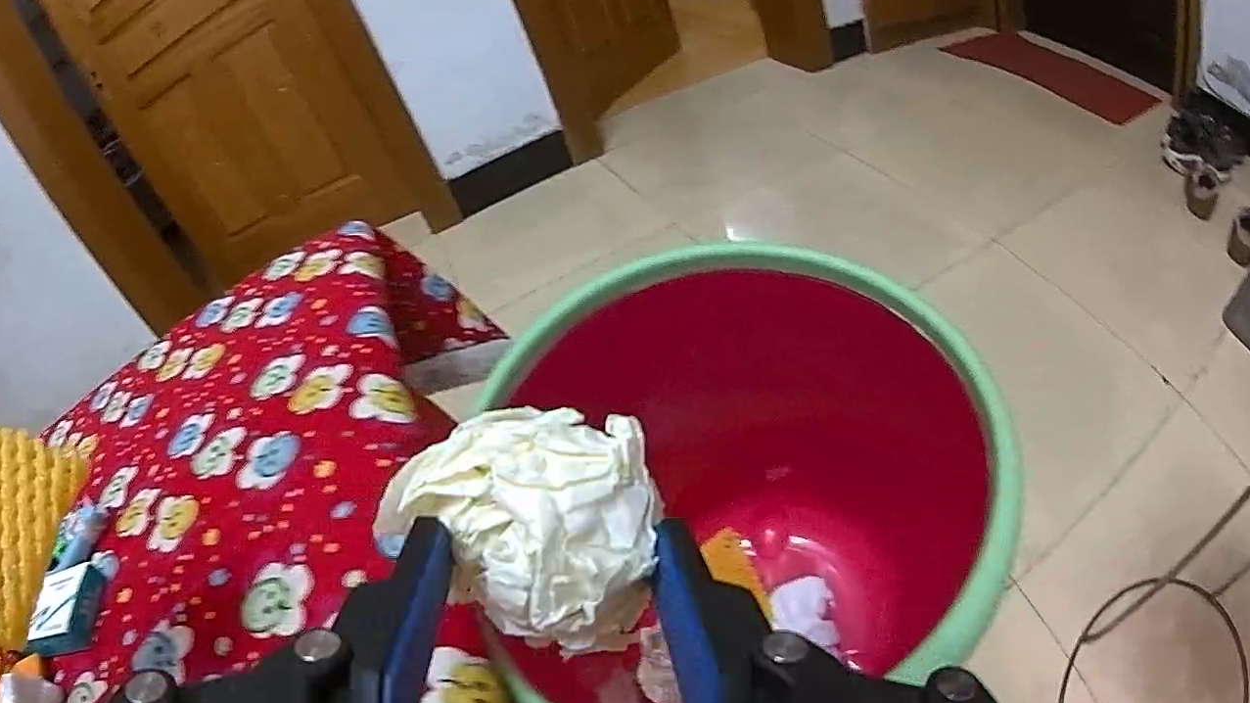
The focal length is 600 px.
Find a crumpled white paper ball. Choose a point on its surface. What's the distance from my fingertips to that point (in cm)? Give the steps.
Where the fingertips would meet: pixel (551, 547), depth ≈ 12.9 cm
Crumpled white paper ball: pixel (541, 536), depth ≈ 10.5 cm
Ahead = object depth - fingertip depth = 10.5 - 12.9 = -2.4 cm
Right of the fingertips ≈ -0.2 cm
Down from the fingertips ≈ -0.9 cm
Straight-line distance = √(ahead² + right² + down²) = √((-2.4)² + (-0.2)² + (-0.9)²) = 2.6 cm
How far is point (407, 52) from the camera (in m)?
1.301
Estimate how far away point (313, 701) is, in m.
0.066
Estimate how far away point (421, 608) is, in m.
0.090
